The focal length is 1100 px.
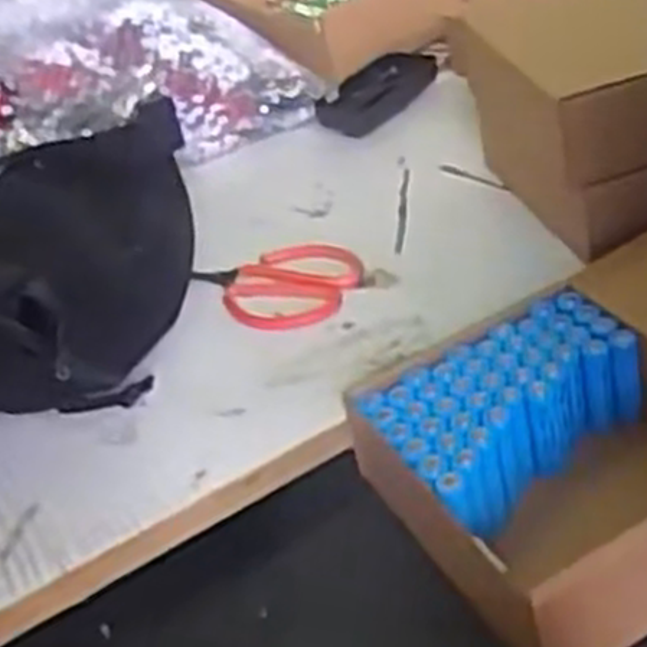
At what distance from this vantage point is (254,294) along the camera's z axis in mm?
643

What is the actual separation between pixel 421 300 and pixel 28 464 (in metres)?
0.211

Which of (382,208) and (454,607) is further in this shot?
(382,208)

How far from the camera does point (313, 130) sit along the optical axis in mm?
806

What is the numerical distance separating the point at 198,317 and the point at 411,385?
16.3 centimetres

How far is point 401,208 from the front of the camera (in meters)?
0.711

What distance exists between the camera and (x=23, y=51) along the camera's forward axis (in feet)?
2.577

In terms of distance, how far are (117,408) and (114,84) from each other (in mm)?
285

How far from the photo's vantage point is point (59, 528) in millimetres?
523

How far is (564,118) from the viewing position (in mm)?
551

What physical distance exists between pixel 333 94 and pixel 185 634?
42.4 centimetres

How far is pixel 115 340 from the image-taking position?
583 millimetres

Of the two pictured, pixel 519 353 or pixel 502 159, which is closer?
pixel 519 353

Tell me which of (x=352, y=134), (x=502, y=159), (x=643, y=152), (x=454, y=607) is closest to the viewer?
(x=454, y=607)

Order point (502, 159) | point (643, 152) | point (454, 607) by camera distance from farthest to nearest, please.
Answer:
point (502, 159) → point (643, 152) → point (454, 607)

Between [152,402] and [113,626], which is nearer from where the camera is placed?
[113,626]

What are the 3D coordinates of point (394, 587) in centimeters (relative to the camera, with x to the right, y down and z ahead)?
(3.3, 11.4, 51.1)

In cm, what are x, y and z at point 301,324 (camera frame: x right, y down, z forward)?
(-1.1, -0.1, 61.6)

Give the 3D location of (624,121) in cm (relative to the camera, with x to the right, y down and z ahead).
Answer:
(15.6, -10.4, 55.3)

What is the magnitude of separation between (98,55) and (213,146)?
0.103 meters

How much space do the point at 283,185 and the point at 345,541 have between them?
0.965 feet

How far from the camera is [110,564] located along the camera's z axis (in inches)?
20.12

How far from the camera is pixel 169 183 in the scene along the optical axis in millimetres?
709
